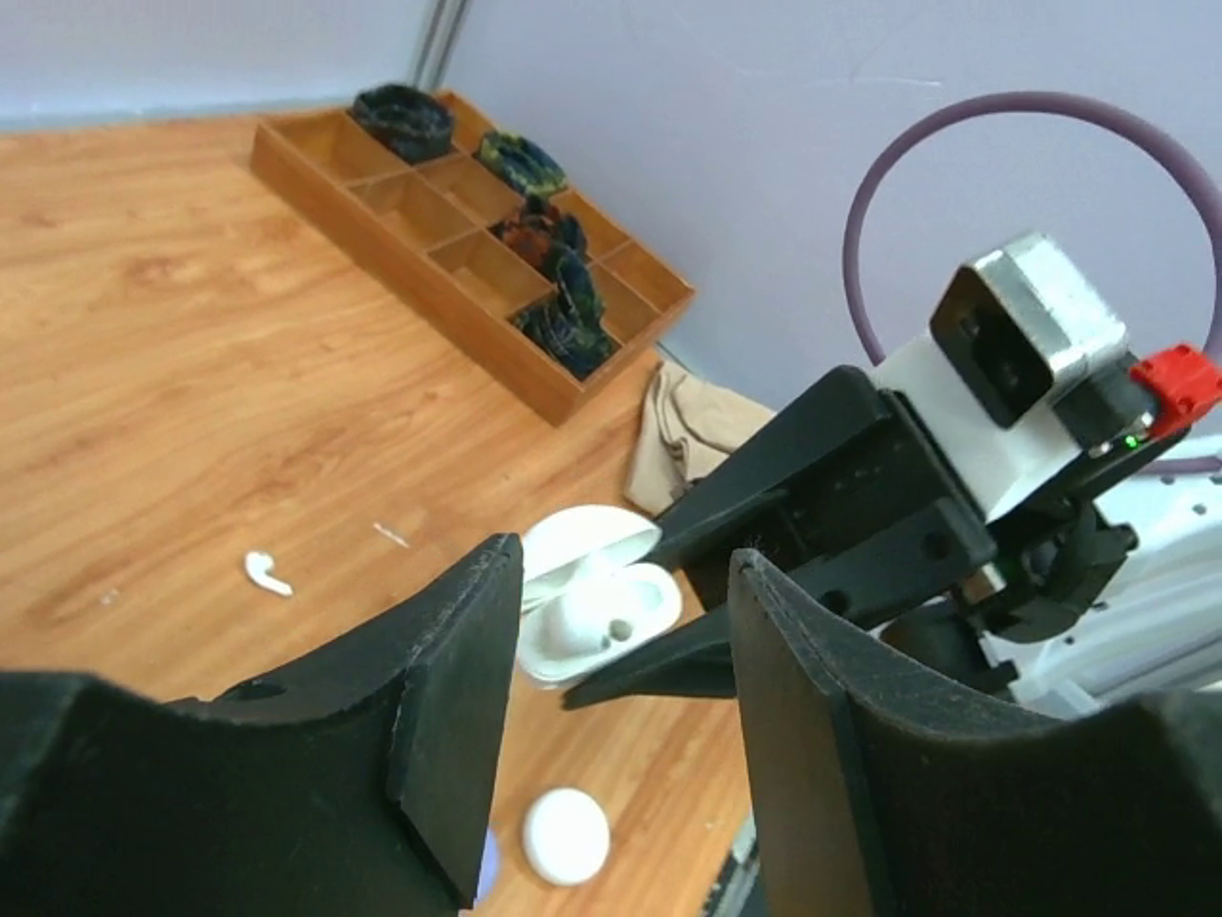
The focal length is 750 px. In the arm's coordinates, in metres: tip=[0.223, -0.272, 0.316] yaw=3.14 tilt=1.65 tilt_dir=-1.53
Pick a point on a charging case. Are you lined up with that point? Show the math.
Charging case: pixel (596, 602)
Going straight down, the gripper lands at: (316, 914)
Offset right in the image ≈ 0.015 m
Offset up in the image ≈ 0.021 m
Image right, in the arm's axes = (cos(yaw), sin(yaw)) = (cos(3.14), sin(3.14)) = (-1.000, 0.002)
Image up, in the arm's axes = (-sin(yaw), cos(yaw)) = (-0.002, -1.000)
Move = offset right × image right + offset up × image up = 0.015 × (-1.000, 0.002) + 0.021 × (-0.002, -1.000) = (-0.015, -0.021) m
Target = tip + move = (0.223, -0.272) + (-0.015, -0.021) = (0.208, -0.293) m
Distance to move = √((-0.015)² + (-0.021)²) = 0.026 m
Lined up (within 0.02 m)? 0.026 ≥ 0.02, so no
